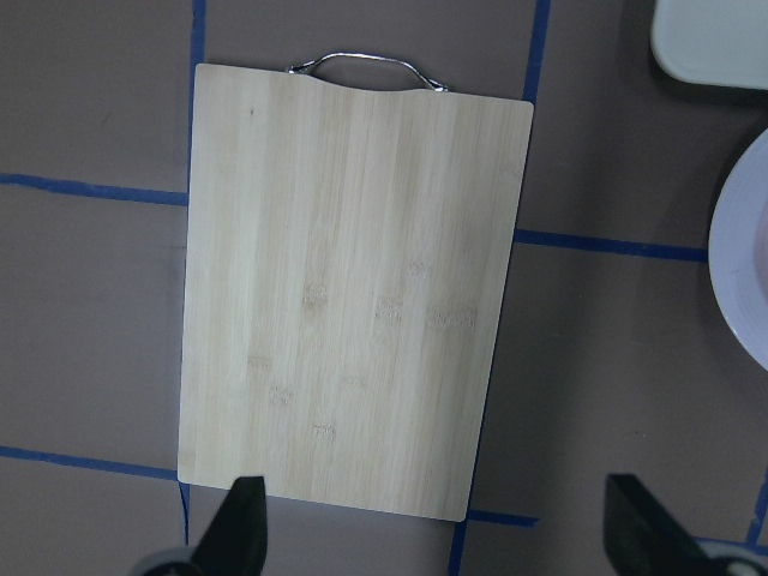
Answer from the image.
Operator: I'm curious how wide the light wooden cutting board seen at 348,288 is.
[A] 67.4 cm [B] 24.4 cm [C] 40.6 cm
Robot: [B] 24.4 cm
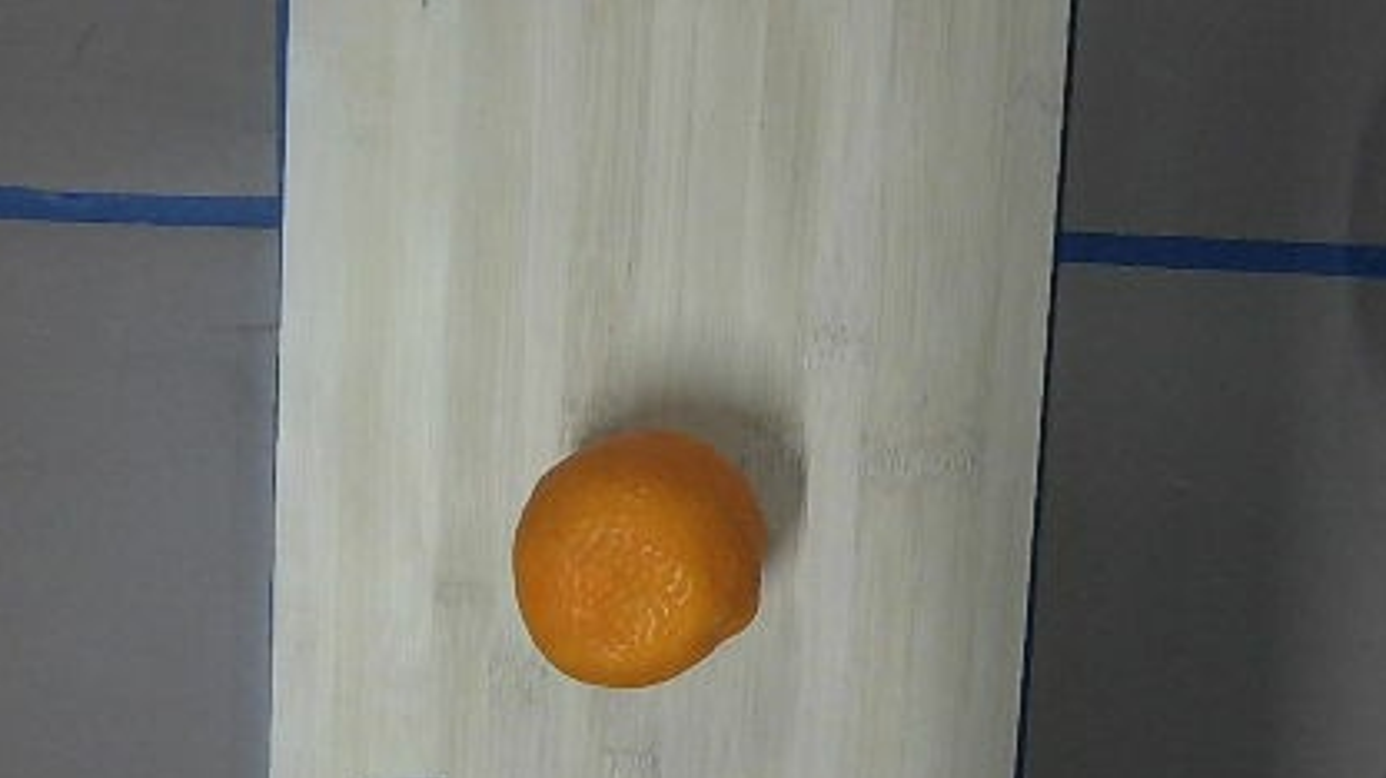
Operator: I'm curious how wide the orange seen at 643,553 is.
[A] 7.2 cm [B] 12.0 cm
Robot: [A] 7.2 cm
